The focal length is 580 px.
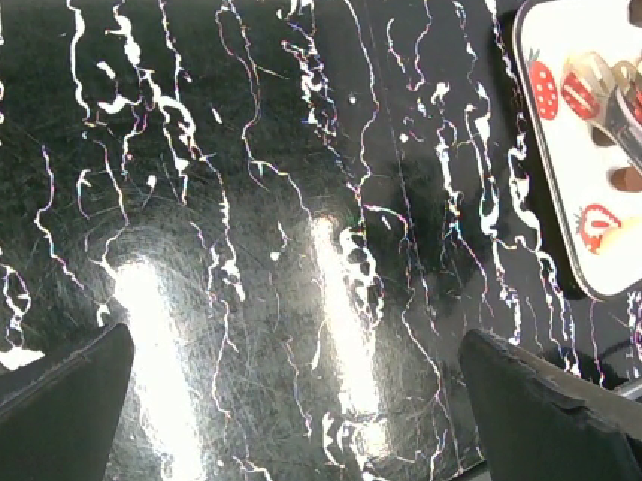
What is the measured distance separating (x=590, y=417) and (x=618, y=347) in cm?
51.5

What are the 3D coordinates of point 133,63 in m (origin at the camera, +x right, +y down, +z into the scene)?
(-0.111, -0.104, 0.343)

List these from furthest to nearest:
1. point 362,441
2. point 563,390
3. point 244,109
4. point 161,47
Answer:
point 362,441 → point 244,109 → point 161,47 → point 563,390

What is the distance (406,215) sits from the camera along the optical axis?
0.43m

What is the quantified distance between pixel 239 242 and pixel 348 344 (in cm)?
10.5

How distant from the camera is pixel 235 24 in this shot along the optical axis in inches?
14.82

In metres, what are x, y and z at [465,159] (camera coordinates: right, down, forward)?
(0.113, -0.063, 0.462)

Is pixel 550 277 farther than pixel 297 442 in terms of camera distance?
Yes

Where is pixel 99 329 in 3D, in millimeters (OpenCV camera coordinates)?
(-126, 50, 323)

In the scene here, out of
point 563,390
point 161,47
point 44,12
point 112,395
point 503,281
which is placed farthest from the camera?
point 503,281

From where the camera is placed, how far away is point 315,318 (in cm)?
38.9

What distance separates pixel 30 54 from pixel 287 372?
0.24 m

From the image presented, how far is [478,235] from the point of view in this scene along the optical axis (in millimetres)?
464

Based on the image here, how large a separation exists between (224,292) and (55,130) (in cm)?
13.4

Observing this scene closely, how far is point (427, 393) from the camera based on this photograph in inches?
16.94

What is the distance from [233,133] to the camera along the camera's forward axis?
1.216 feet

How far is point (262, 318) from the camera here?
0.37 metres

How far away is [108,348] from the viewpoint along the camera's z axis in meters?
0.13

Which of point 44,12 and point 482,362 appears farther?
point 44,12

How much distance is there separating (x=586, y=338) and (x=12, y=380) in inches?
20.19

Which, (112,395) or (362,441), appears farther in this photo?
(362,441)

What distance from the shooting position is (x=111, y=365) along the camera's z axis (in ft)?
0.43

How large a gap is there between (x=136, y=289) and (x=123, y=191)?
57 millimetres
